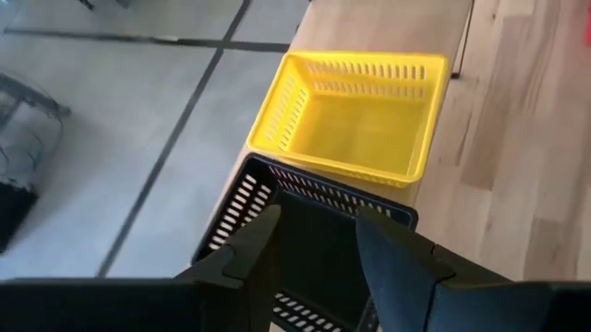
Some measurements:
Robot, how far are your fingertips from the yellow basket located at (x=345, y=121)?
Close to 10.5 in.
Estimate how much forward motion is left before the fingertips come level with the black basket located at (x=323, y=302).
Estimated 4.0 in.
gripper axis vs the black basket located at (x=323, y=302): inside 2 in? Return a boolean.
false
